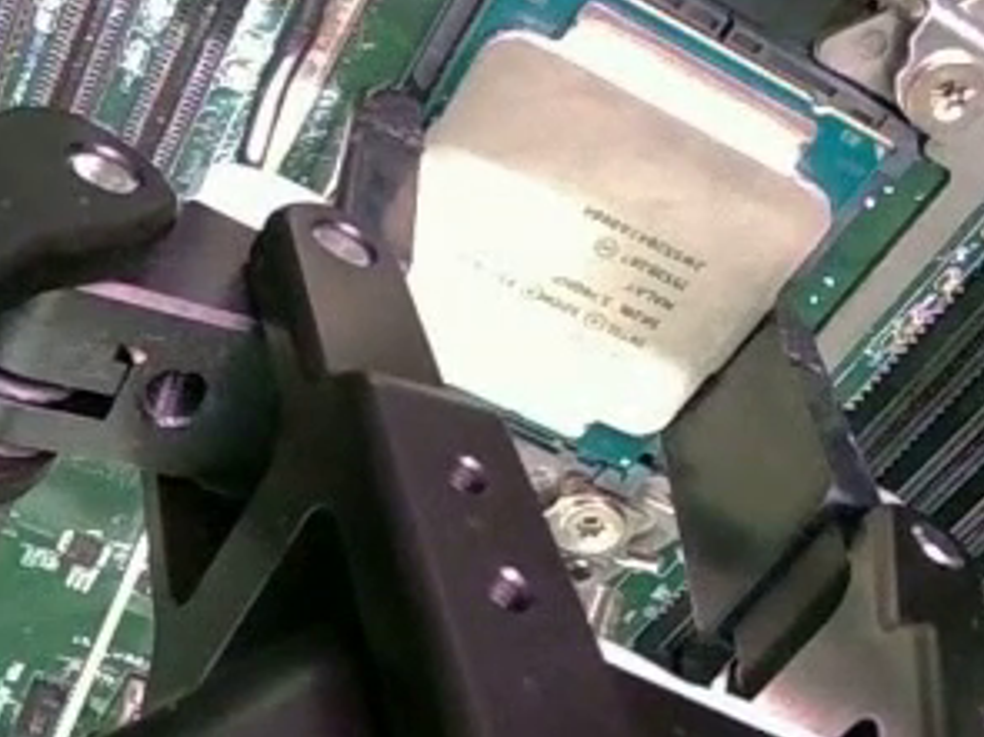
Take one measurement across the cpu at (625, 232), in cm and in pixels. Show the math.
True size: about 4.4 cm
Endpoints: (432, 123), (765, 312)
Size in the image = sqrt((765 - 432)^2 + (312 - 123)^2) = 383 px
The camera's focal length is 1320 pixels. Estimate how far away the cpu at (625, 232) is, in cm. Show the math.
Distance from the camera = focal length * true size / size in the image = 1320 * 4.4 / 383 = 15.2 cm
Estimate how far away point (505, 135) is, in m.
0.14
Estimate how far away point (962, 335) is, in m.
0.16
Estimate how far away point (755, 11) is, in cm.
13.6
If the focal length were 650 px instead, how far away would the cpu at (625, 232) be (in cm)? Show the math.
Distance from the camera = focal length * true size / size in the image = 650 * 4.4 / 383 = 7.5 cm
